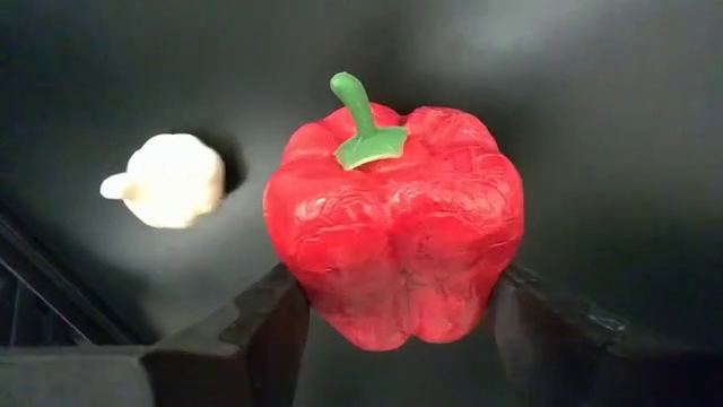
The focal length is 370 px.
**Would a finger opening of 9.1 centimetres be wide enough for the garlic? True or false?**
true

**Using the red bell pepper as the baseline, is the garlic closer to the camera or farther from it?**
farther

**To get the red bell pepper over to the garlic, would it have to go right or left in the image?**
left

